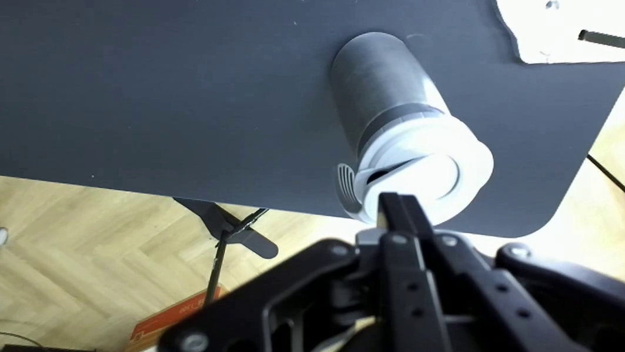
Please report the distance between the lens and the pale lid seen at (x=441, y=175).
288 millimetres.
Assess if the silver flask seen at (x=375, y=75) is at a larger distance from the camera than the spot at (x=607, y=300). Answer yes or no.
Yes.
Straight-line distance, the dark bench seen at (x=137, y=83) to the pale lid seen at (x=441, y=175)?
368 millimetres.
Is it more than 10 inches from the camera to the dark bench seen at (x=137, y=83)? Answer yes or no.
Yes.
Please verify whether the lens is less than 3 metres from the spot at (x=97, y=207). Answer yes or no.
Yes.
